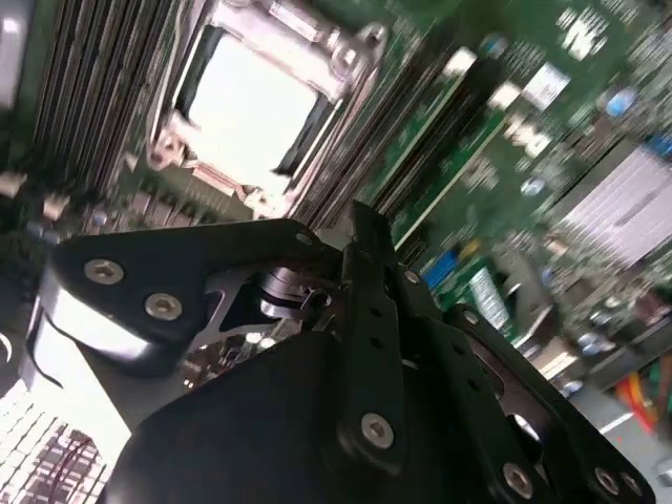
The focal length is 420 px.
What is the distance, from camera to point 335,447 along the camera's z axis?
0.203 ft

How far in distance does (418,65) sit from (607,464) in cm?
14.1

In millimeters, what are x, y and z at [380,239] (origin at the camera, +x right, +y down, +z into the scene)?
(16, -3, 144)

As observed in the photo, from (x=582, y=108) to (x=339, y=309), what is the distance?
0.457 feet

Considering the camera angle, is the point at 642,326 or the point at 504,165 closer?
the point at 504,165

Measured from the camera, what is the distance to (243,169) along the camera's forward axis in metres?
0.18

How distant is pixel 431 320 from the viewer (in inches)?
4.08

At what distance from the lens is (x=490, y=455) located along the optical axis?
68 millimetres

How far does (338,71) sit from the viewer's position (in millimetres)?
161

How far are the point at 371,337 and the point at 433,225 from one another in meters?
0.12

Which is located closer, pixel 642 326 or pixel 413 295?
pixel 413 295

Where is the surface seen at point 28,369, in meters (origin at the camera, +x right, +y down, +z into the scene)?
(-0.061, 0.024, 0.082)

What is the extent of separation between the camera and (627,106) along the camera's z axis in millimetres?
161

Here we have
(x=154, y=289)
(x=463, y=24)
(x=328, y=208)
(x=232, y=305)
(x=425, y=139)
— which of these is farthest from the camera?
(x=328, y=208)

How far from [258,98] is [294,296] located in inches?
3.63

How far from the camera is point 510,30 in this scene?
15.4 centimetres

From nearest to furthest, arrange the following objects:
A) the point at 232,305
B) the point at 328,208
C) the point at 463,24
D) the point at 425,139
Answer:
the point at 232,305, the point at 463,24, the point at 425,139, the point at 328,208

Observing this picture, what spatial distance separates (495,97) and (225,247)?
0.11 metres

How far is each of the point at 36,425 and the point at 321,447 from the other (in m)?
0.35

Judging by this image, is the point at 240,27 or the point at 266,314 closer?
the point at 266,314

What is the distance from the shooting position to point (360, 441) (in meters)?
0.06

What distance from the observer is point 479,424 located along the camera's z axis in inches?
2.92

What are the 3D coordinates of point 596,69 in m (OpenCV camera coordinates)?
(0.101, -0.069, 0.159)
